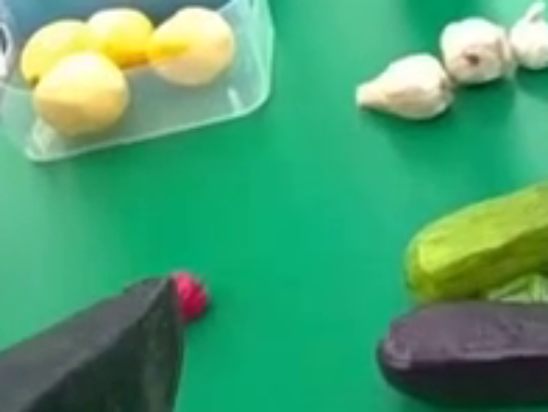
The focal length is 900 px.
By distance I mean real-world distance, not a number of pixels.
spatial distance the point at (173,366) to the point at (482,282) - 12 inches
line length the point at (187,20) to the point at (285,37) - 4 inches
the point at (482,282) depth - 16 inches
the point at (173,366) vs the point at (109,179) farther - the point at (109,179)
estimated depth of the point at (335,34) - 27 inches
